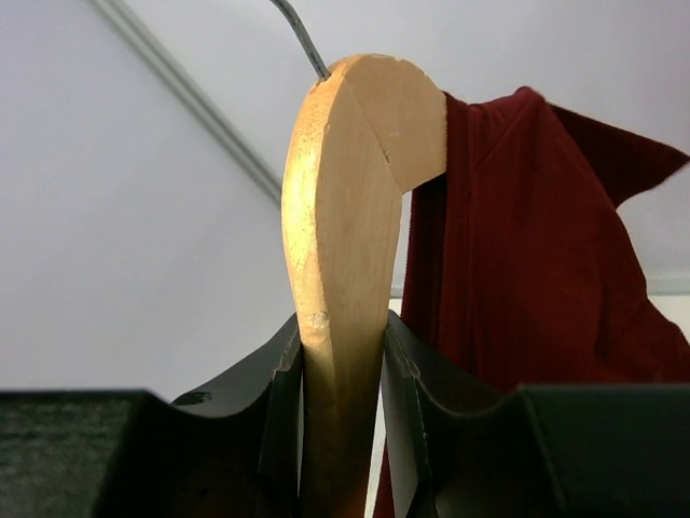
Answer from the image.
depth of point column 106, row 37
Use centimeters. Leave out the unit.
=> 64.9
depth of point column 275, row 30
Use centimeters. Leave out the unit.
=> 56.4
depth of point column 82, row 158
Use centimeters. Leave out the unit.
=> 61.8
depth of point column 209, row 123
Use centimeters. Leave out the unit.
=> 74.5
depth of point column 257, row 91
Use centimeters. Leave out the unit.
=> 66.6
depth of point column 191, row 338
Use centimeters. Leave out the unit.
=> 71.9
